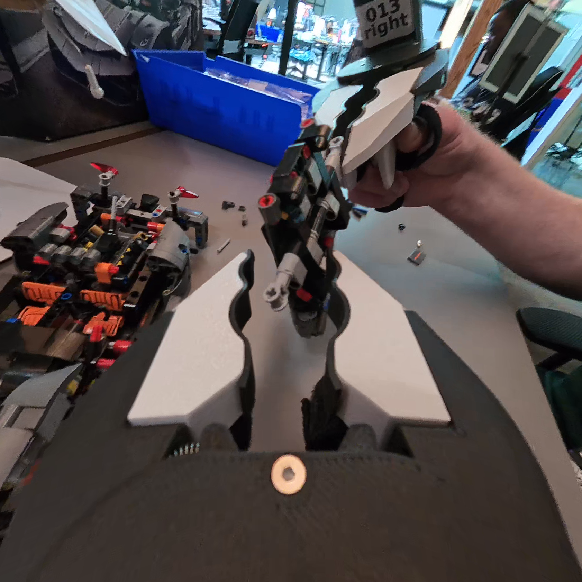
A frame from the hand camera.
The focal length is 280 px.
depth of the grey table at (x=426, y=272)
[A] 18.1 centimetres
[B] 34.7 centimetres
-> B
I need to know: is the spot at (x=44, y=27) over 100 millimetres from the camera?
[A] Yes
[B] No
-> A
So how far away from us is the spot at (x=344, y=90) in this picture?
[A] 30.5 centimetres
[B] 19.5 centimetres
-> B
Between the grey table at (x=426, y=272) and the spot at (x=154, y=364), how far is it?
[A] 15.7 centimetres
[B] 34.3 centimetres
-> B
